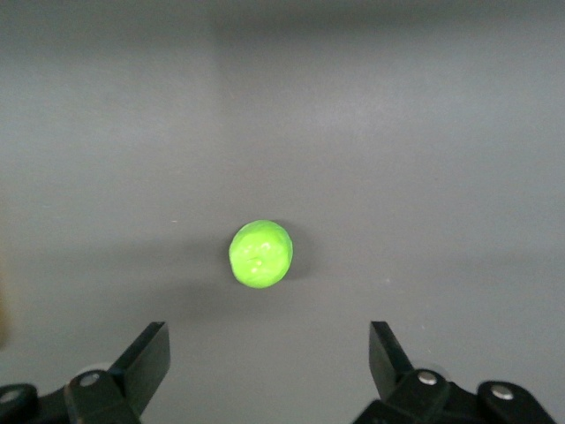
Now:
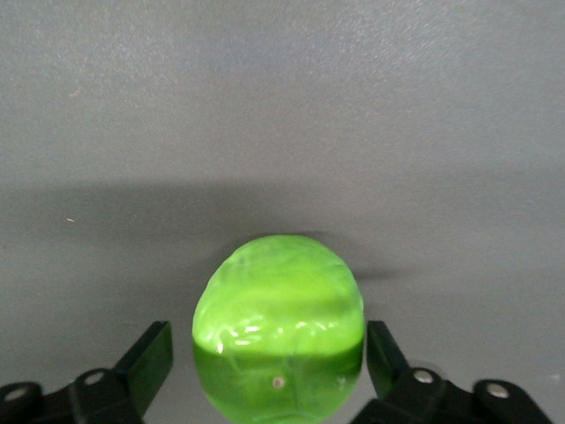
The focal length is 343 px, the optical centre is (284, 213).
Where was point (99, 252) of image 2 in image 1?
[187, 235]
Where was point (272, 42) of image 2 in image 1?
[249, 155]
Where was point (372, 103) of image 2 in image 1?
[286, 173]
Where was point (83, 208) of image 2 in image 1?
[182, 218]
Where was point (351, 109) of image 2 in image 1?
[279, 176]
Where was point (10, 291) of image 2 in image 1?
[152, 253]
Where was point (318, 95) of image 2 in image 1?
[266, 172]
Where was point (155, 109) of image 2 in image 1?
[209, 180]
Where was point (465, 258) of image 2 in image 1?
[330, 229]
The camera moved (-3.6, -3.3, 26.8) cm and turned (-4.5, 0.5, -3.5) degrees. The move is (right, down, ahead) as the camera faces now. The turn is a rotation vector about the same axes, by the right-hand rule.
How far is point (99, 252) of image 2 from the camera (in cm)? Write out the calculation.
Match in image 1: (187, 235)
Lens distortion: small
Corrected for the turn = (187, 235) rotated by (4.5, -0.5, 3.5) degrees = (184, 202)
Disparity in x = 184 - 99 = 85 px
Pixels from centre = 184 - 284 = -100 px
Depth = (focal length * move right - pixels from centre * move ahead) / disparity = (343 * (-3.6) - (-100) * 26.8) / 85 = (-1234.8 - (-2680)) / 85 = 1445.2 / 85 = 17.0 cm
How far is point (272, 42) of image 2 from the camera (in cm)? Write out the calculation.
Match in image 1: (249, 155)
Lens distortion: small
Corrected for the turn = (249, 155) rotated by (4.5, -0.5, 3.5) degrees = (250, 125)
Disparity in y = 125 - 42 = 83 px
Pixels from centre = 125 - 213 = -88 px
Depth = (focal length * move down - pixels from centre * move ahead) / disparity = (343 * (-3.3) - (-88) * 26.8) / 83 = (-1131.9 - (-2358.4)) / 83 = 1226.5 / 83 = 14.8 cm
